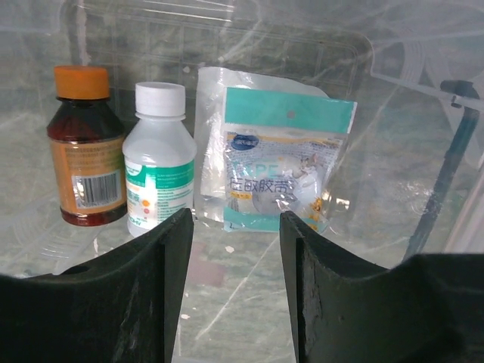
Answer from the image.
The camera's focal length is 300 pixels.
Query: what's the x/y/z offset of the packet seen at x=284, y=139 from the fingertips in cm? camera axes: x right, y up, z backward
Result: (2.5, 4.1, -2.9)
